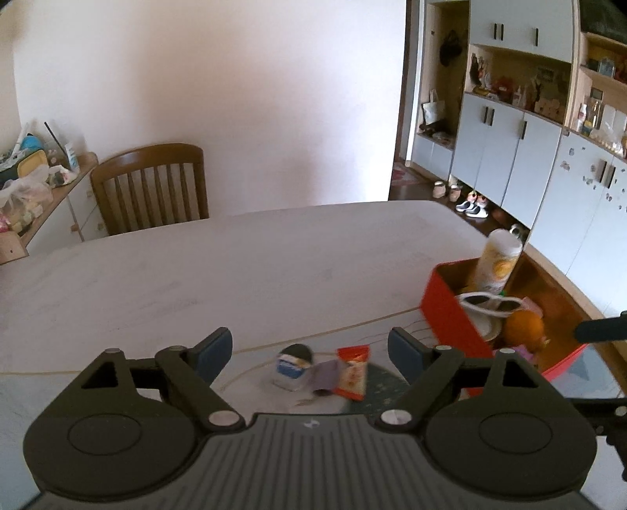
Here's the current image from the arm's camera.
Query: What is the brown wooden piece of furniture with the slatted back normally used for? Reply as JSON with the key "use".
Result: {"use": "sitting on"}
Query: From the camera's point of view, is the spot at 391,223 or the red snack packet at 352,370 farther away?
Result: The spot at 391,223.
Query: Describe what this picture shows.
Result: A black gripper is in front of a pale table holding a few small items and a red box of odds and ends, with a wooden chair and white cabinets in the background.
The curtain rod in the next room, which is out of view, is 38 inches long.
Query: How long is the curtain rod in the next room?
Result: The curtain rod in the next room is 38 inches long.
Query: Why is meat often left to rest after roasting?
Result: Resting lets the juices settle back through the meat so that fewer run out when it is cut.
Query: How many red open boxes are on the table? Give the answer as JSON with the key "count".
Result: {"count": 1}
